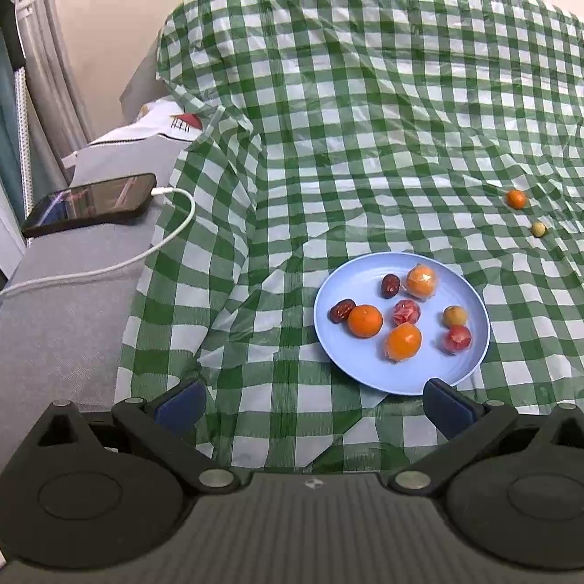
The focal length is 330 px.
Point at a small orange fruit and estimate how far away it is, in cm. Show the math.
Position in the image: (365, 321)
Endpoints: (352, 309), (376, 333)
Apparent span = √((376 - 352)² + (333 - 309)²) = 34 px
True span ≈ 3.7 cm
Distance = focal length × true span / apparent span = 330 × 3.7 / 34 = 35.9 cm
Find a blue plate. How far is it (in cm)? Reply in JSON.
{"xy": [357, 280], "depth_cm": 41.1}
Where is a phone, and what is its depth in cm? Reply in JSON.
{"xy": [123, 199], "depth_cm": 28.5}
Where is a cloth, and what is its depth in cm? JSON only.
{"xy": [365, 126], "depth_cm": 58.7}
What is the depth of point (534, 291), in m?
0.387
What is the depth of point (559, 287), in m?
0.396
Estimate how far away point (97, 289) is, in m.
0.234
